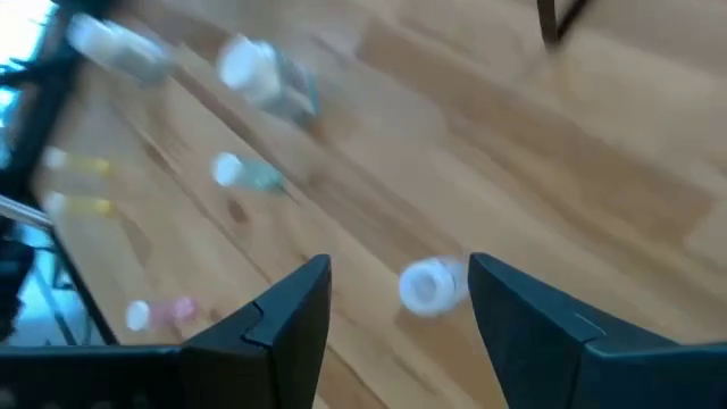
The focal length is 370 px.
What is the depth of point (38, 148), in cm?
61.0
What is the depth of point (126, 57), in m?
0.438
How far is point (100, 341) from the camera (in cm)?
47.5
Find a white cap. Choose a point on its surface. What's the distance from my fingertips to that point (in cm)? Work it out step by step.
Where the fingertips would meet: at (406, 268), depth ≈ 10.9 cm
White cap: at (138, 311), depth ≈ 35.4 cm
Forward = object depth − fingertip depth = 35.4 − 10.9 = 24.5 cm
Right of the fingertips ≈ -23.7 cm
Down from the fingertips ≈ 8.4 cm
Total distance = √(forward² + right² + down²) = √(24.5² + (-23.7)² + 8.4²) = 35.1 cm
